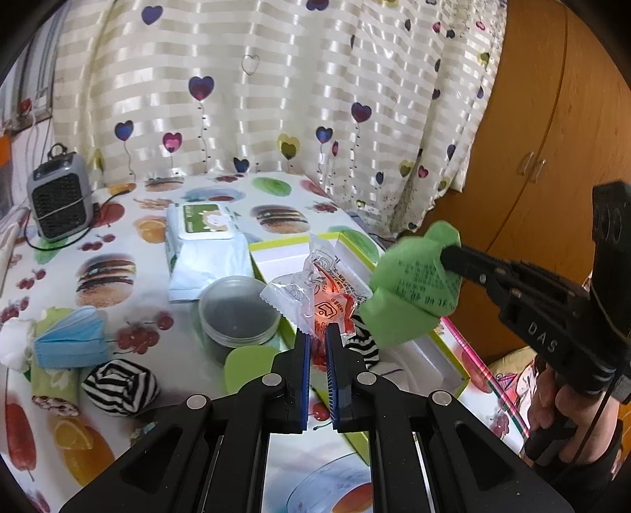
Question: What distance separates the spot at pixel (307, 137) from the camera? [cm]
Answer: I'd say 57.0 cm.

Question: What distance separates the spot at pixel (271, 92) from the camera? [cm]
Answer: I'd say 46.0 cm.

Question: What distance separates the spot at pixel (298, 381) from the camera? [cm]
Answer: I'd say 7.9 cm.

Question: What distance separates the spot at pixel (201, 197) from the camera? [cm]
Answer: I'd say 41.9 cm.

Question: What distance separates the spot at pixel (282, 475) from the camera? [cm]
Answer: I'd say 14.1 cm.

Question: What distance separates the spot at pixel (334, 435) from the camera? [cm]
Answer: I'd say 18.0 cm.

